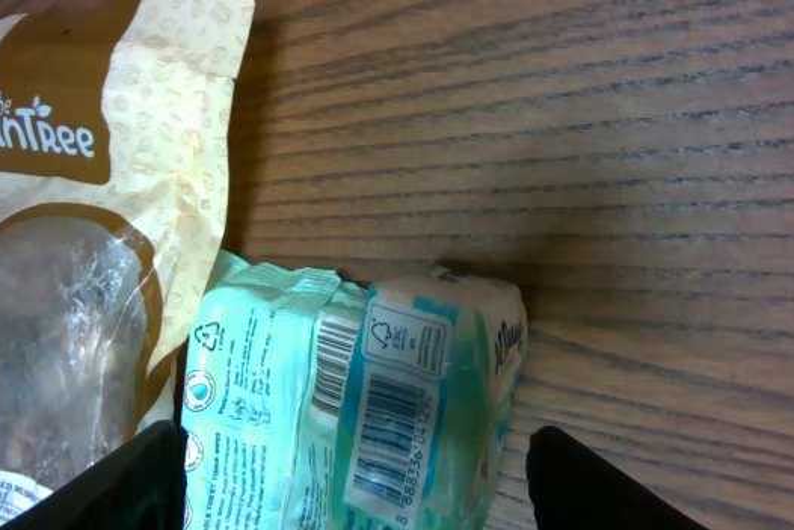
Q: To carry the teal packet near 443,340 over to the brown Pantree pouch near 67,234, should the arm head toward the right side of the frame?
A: no
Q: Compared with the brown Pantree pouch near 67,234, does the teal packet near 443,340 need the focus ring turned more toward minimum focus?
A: yes
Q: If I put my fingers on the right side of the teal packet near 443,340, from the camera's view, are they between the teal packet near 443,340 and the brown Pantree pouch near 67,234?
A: no
